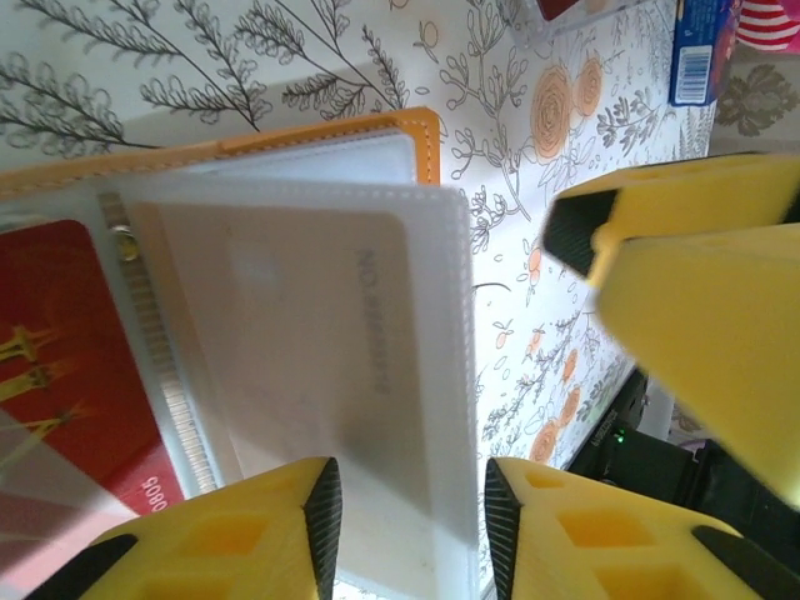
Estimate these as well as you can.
Would a rightward swipe starting at the red credit card at 56,363, as seen by the camera, head toward the pale card at 313,325? Answer: yes
If arms enter from the left and right edges of the photo and the nearer arm always does the grasp, should the left arm take the blue box at 700,50? Answer: no
Sliding the blue box at 700,50 straight sideways out of the frame, which way is the shorter trip, right or left? Answer: right
When the wrist drifts left in the image from above the pale card at 313,325, is it going away from or toward the red credit card at 56,363? Answer: toward
